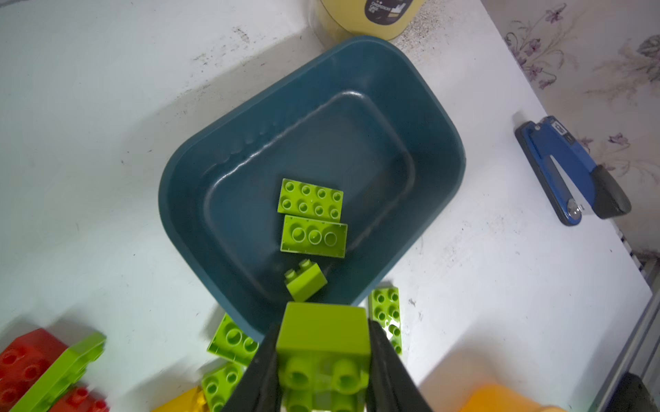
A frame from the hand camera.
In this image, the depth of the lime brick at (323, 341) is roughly 79 mm.
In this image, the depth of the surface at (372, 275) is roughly 187 mm.
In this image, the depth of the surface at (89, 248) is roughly 191 mm.
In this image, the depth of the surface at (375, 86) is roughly 252 mm.
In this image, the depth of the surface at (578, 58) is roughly 364 mm.
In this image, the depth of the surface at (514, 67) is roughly 353 mm.
